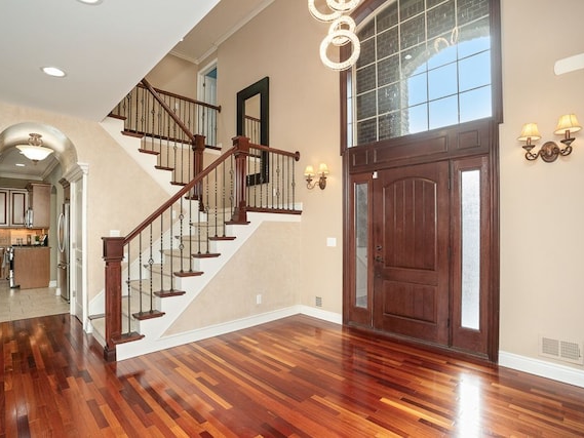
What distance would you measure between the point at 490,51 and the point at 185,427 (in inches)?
173

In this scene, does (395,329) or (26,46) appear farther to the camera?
(395,329)

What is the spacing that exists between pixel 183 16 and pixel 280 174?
3.46 m

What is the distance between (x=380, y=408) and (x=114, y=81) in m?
3.83

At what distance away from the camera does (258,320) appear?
4.64 m

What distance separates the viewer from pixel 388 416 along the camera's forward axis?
235 centimetres

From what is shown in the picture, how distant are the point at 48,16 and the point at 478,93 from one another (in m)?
3.91

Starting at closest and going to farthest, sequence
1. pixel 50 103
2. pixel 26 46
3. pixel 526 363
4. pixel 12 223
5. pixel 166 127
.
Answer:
pixel 26 46 → pixel 526 363 → pixel 50 103 → pixel 166 127 → pixel 12 223

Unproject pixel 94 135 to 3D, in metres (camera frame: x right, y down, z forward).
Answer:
(-2.75, -1.16, 4.55)

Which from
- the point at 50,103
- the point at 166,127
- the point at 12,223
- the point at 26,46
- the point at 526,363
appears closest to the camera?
the point at 26,46

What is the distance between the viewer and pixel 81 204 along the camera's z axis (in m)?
4.78

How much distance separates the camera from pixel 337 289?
4771 mm

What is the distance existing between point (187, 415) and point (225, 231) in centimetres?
241

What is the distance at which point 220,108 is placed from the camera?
7189mm

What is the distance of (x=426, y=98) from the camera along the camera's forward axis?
13.0 feet

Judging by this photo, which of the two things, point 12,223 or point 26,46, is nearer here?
point 26,46

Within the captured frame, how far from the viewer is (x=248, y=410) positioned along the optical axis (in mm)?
2435

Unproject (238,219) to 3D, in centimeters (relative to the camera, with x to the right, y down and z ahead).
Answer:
(-73, 0, 444)

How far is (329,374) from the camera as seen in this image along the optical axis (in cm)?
304

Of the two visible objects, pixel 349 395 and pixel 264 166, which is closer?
pixel 349 395

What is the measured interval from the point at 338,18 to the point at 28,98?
138 inches

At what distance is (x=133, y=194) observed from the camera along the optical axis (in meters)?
4.96

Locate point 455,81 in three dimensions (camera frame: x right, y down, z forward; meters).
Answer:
(1.86, -1.57, 3.73)
